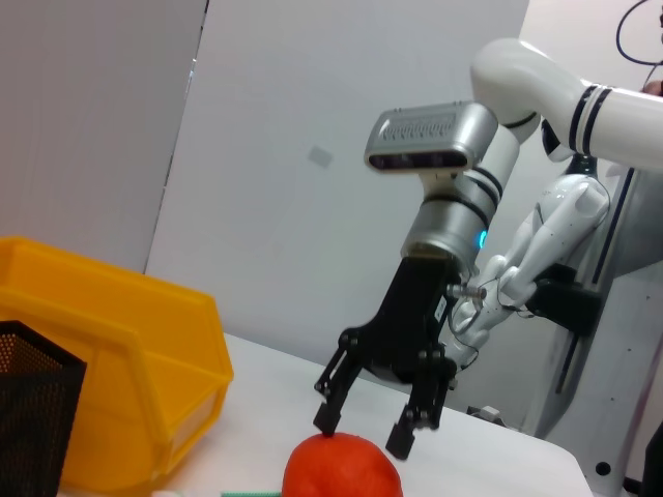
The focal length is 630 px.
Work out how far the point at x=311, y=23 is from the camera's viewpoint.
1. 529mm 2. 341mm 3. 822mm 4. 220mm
3

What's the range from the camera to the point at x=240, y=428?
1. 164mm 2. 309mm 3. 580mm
3

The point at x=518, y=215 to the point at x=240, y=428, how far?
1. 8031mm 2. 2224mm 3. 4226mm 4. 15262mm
2

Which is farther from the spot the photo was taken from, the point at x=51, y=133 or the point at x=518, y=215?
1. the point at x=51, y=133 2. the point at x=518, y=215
2

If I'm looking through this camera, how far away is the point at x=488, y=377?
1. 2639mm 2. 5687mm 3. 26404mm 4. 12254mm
1

